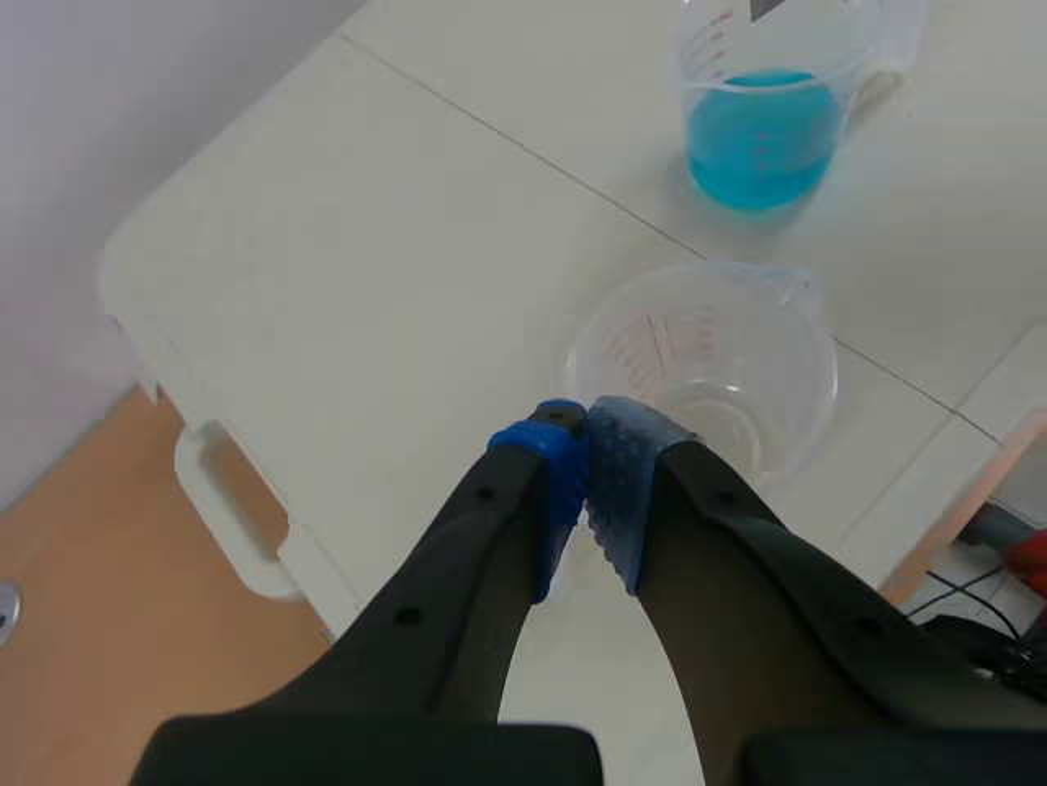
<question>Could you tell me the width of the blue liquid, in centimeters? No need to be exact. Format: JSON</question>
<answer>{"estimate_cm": 7}</answer>
